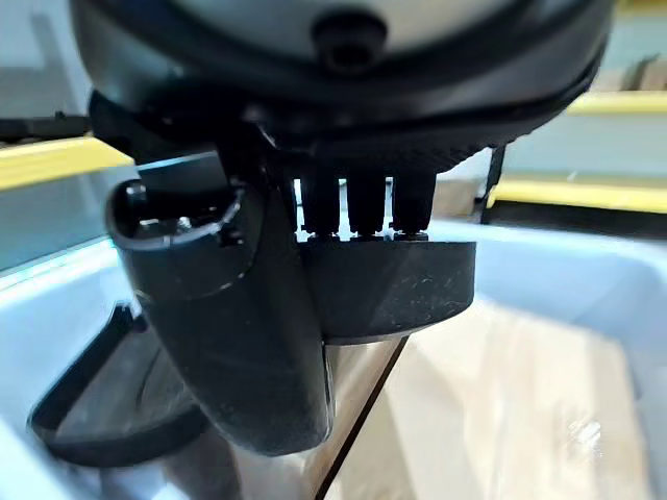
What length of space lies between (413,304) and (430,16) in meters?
0.06

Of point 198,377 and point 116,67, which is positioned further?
point 198,377

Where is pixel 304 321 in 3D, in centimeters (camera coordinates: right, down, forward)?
(-0.6, 1.3, 6.9)

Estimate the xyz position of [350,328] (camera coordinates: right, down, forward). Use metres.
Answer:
(0.005, 0.018, 0.083)

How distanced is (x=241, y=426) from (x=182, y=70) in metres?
0.07

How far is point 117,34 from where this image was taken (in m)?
0.04

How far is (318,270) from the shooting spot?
0.259 feet

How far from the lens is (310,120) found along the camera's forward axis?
5.3cm

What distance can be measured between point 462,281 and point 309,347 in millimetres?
50

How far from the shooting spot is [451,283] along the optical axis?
9.0 cm

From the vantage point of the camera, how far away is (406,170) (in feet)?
0.24

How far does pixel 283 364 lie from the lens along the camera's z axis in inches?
2.63

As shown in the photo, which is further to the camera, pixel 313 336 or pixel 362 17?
pixel 313 336

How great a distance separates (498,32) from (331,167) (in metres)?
0.04

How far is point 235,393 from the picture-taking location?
0.07 metres

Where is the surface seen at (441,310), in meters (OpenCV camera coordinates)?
(0.031, 0.015, 0.091)

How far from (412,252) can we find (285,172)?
40 millimetres

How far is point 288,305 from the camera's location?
6.3 centimetres

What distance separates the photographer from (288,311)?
6.3 centimetres

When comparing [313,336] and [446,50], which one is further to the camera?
[313,336]
